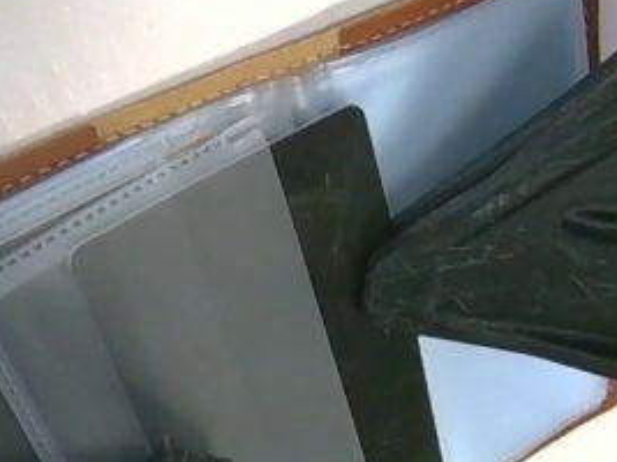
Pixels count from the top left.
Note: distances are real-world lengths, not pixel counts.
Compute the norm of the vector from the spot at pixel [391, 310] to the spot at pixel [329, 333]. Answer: 0.5 in
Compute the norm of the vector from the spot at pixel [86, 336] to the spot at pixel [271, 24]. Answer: 2.3 in
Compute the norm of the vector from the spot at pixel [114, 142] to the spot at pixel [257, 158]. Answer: 1.0 in
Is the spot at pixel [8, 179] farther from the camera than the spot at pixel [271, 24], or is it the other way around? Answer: the spot at pixel [271, 24]
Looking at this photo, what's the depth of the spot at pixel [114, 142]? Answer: 5.3 in
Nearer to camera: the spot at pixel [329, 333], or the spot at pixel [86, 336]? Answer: the spot at pixel [86, 336]
